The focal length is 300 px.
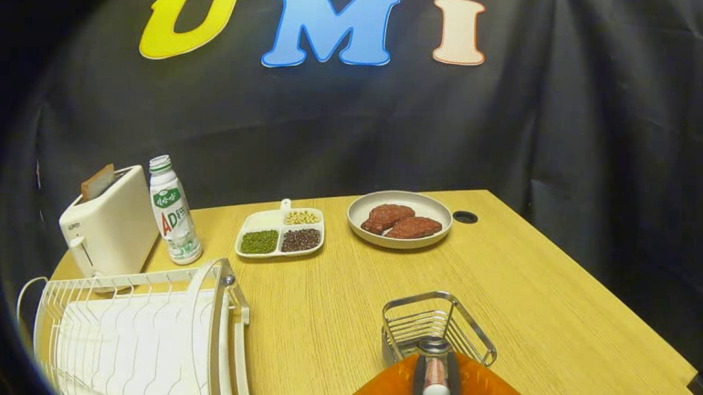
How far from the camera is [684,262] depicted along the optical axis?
374 millimetres

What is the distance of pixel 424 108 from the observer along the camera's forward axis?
0.849 m

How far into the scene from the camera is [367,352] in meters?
0.281

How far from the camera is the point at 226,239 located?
525 millimetres

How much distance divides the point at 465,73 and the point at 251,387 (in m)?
1.001

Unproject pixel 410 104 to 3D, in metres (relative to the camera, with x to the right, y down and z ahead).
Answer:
(0.156, -0.320, 0.841)

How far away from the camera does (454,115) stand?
34.17 inches

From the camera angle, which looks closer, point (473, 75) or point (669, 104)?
point (669, 104)

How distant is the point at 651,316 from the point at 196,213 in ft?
4.079

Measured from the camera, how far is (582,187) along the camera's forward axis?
731 millimetres

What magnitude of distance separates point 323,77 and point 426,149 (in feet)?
1.314

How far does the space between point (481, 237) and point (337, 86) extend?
593mm

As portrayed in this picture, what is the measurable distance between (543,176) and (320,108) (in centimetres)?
77.2

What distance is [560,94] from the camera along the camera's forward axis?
784mm

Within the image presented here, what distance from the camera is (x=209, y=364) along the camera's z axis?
192 millimetres

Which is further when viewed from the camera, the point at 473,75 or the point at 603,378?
the point at 473,75

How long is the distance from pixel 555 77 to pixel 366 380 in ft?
3.669

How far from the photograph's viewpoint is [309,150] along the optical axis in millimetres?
823

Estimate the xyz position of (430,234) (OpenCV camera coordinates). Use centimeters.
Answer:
(13.8, 7.5, 51.0)

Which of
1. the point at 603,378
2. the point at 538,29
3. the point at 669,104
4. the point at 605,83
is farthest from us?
the point at 538,29

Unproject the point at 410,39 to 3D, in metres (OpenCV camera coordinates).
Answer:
(0.129, -0.550, 0.772)

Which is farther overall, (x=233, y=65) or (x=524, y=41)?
(x=524, y=41)

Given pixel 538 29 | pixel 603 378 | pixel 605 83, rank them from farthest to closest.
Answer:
pixel 538 29, pixel 605 83, pixel 603 378
